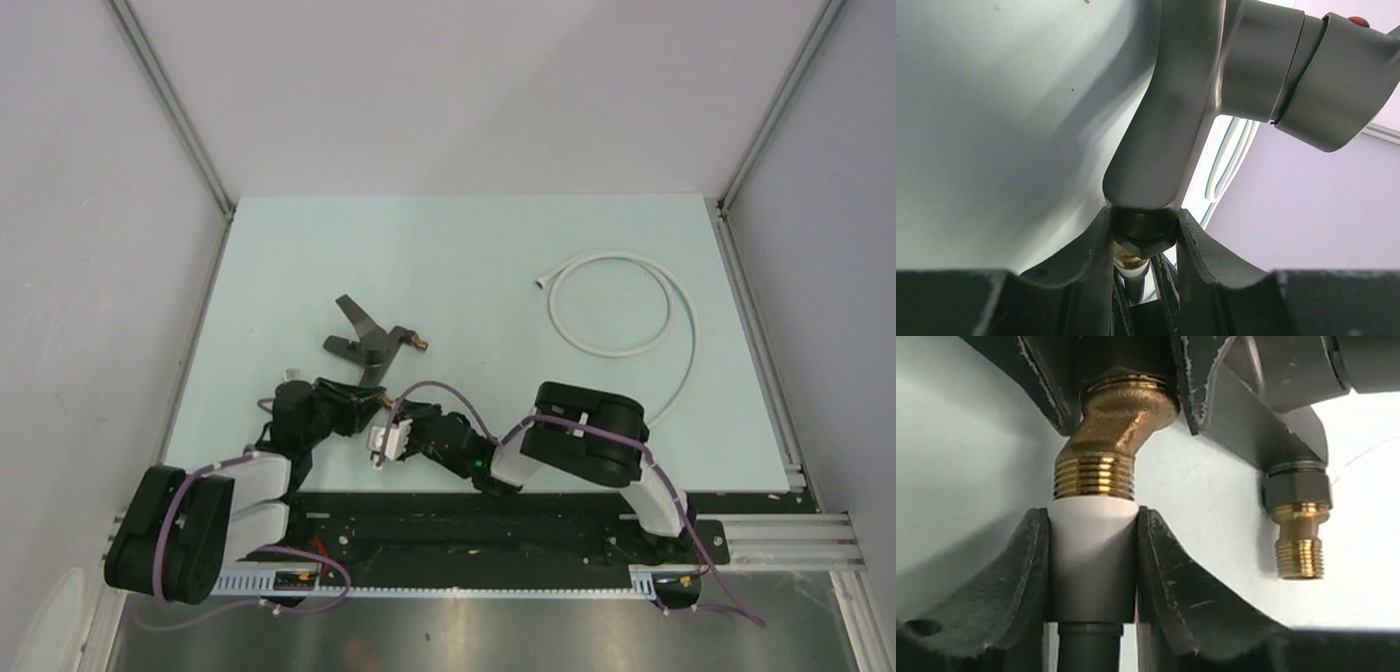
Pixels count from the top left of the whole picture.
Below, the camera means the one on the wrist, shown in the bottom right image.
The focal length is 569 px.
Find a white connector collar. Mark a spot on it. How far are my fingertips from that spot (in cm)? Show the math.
Where the fingertips would meet: at (1094, 522), depth ~ 14.9 cm
White connector collar: at (1093, 556), depth ~ 12.5 cm
Ahead = object depth - fingertip depth = 12.5 - 14.9 = -2.4 cm
Right of the fingertips ~ 0.0 cm
Down from the fingertips ~ 0.5 cm
Total distance = sqrt(ahead**2 + right**2 + down**2) = sqrt((-2.4)**2 + 0.0**2 + 0.5**2) = 2.5 cm
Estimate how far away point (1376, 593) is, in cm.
36.2
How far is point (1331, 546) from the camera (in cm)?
32.6
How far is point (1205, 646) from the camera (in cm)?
6.3
